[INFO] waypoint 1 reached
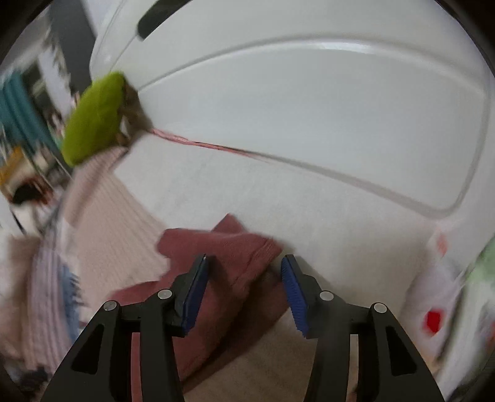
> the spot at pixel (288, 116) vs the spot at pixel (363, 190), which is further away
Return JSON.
{"value": "spot at pixel (288, 116)"}
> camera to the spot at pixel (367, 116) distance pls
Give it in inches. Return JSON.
{"value_in": 5.6}
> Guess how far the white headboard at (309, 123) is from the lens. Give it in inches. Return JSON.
{"value_in": 7.7}
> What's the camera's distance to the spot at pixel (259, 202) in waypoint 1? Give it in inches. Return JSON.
{"value_in": 8.4}
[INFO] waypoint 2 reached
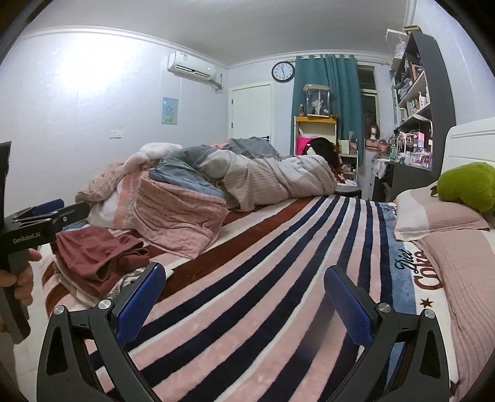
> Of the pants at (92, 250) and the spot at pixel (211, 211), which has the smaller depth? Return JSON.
{"value": "pants at (92, 250)"}
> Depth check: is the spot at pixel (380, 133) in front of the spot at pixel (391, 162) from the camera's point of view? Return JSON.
{"value": false}
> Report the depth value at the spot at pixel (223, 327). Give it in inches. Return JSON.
{"value_in": 10.2}
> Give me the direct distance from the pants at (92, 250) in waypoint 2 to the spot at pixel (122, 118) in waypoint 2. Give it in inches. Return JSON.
{"value_in": 86.0}
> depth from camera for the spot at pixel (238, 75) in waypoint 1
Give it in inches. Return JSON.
{"value_in": 8.0}
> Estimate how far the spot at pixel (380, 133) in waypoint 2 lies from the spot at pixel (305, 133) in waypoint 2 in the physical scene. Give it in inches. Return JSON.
{"value_in": 46.5}
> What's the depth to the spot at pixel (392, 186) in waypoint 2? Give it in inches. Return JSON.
{"value_in": 41.0}
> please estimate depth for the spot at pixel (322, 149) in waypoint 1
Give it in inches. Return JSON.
{"value_in": 8.2}
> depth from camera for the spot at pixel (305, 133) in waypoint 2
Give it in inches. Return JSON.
{"value_in": 101.4}
